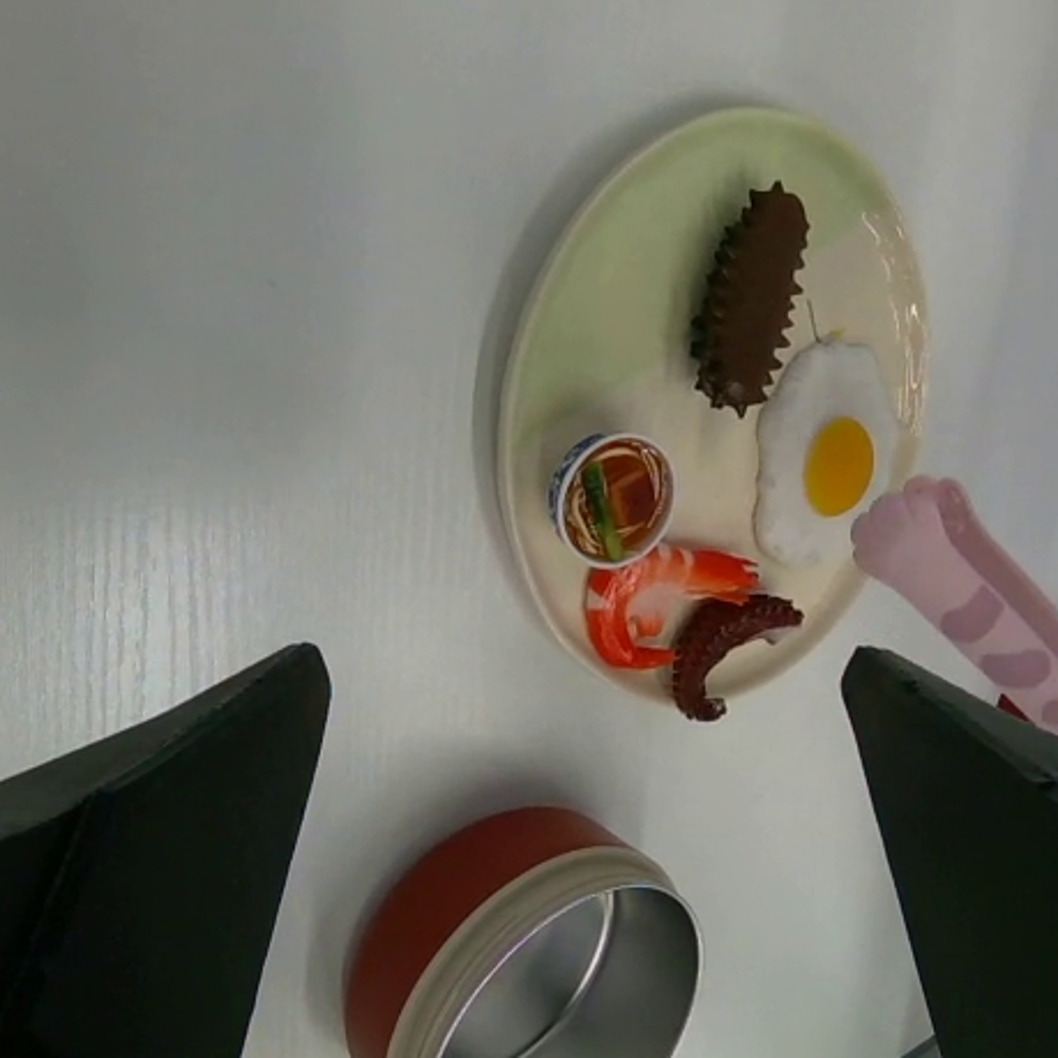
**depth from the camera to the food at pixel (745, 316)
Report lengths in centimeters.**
28.5 centimeters.

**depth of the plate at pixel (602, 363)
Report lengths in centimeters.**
28.2 centimeters.

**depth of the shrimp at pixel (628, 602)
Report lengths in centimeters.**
30.1 centimeters.

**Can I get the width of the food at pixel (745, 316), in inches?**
1.1 inches.

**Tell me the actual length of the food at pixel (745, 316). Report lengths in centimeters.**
7.4 centimeters.

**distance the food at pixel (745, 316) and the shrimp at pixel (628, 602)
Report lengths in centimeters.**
10.0 centimeters.

